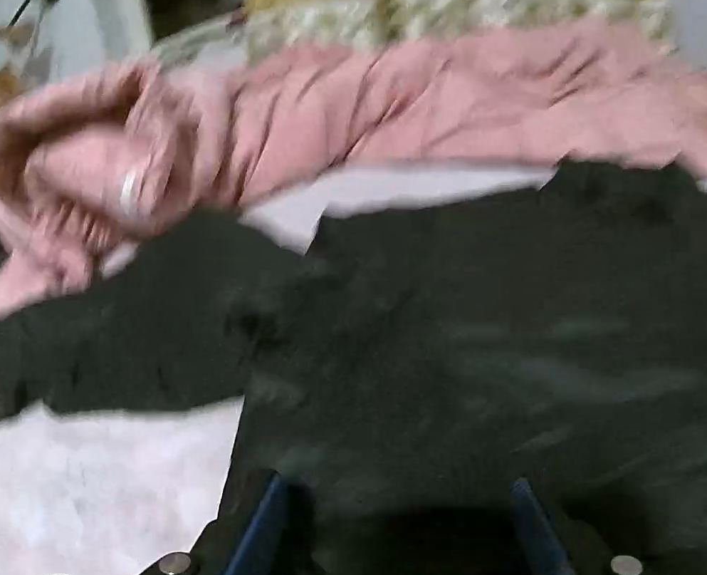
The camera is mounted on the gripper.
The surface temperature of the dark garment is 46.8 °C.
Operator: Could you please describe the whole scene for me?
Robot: A dark garment with a puffed sleeve is spread out on a pale, whitish surface, with a crumpled pink cloth lying behind it. A patterned cream and yellowish item and some indistinct clutter are at the top of the view. The tips of two dark gripper fingers with blue inner edges reach in from the bottom.
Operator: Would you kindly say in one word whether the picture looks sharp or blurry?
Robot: Blurry
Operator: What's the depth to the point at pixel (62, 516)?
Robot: About 175 mm.
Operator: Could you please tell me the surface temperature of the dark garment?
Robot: 46.8 °C
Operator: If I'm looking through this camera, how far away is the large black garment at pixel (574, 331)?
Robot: About 191 mm.
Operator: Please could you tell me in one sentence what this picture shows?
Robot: It shows a gripper positioned over a dark garment laid out on a pale surface, with crumpled pink fabric behind it.
